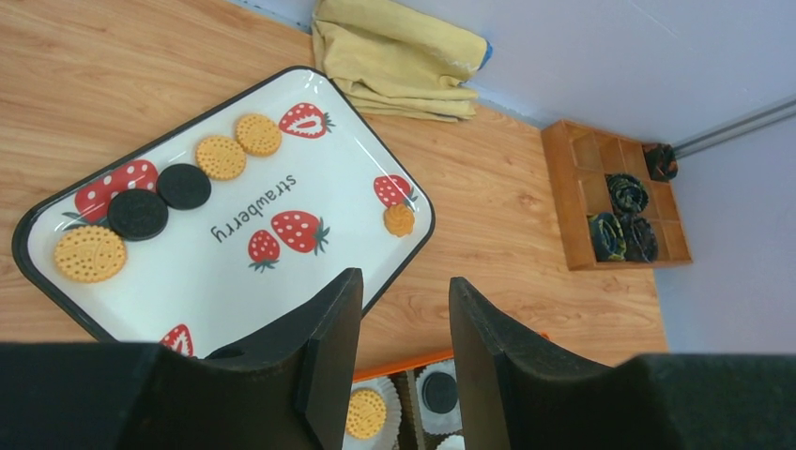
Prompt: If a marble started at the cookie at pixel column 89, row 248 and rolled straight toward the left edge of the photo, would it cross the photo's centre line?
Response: No

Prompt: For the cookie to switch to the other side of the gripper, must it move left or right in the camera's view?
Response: Right

